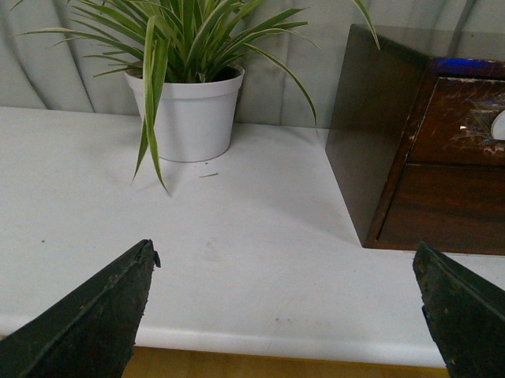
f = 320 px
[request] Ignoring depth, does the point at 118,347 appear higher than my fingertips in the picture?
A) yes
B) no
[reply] B
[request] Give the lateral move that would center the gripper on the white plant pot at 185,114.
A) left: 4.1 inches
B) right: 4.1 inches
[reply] A
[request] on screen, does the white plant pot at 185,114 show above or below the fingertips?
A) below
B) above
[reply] B
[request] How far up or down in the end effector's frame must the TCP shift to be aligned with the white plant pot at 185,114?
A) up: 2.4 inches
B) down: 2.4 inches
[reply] B
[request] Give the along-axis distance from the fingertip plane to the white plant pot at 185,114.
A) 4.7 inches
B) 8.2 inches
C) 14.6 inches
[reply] C
